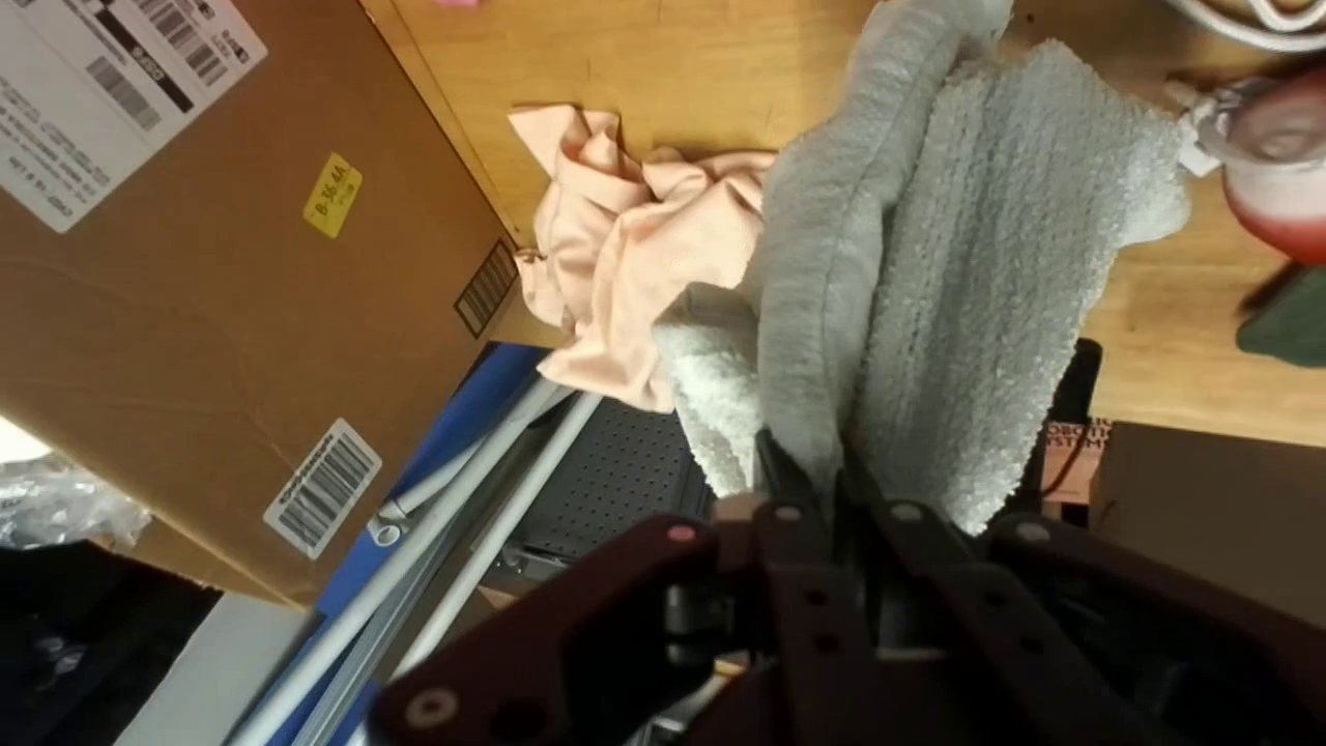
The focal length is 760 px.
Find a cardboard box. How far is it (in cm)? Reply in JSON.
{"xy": [219, 330], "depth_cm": 40.6}
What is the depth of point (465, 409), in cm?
138.8
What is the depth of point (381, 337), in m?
0.50
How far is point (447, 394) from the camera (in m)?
0.56
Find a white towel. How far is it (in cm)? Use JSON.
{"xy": [959, 200], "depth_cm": 17.4}
